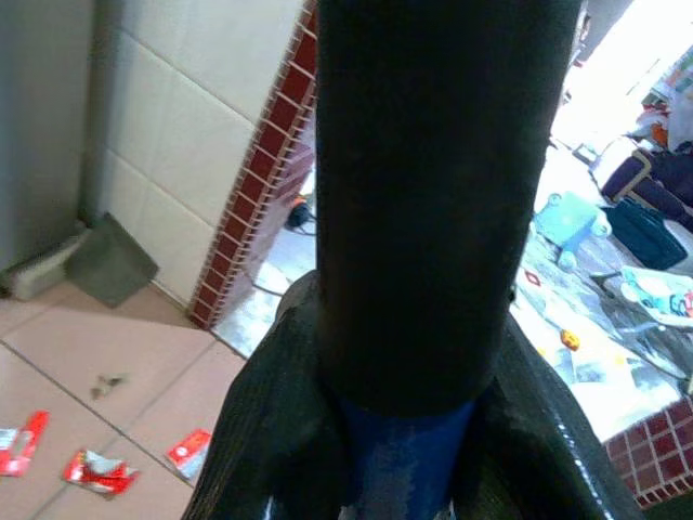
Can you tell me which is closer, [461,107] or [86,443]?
[461,107]

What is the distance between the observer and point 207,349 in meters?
0.95

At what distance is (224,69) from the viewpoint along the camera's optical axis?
709mm

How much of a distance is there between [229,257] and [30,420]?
16.49 inches

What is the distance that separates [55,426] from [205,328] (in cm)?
32.3

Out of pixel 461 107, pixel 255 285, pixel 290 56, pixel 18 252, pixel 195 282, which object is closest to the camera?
pixel 461 107

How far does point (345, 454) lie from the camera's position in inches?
2.44

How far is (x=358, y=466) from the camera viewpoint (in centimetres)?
6.4

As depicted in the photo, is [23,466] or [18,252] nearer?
[23,466]

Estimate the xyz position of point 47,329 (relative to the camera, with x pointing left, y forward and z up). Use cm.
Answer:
(57.1, 83.9, -14.4)

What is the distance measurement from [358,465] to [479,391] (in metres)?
0.02

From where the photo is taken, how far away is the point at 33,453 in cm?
69.7

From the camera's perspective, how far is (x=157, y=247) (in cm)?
94.7

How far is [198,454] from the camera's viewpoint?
31.45 inches

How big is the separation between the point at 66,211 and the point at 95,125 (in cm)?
17.5

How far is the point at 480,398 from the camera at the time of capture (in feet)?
0.20

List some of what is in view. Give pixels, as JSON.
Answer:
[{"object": "broom handle", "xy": [433, 206]}]

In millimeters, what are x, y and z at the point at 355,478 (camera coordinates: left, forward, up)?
(-1, 65, -33)
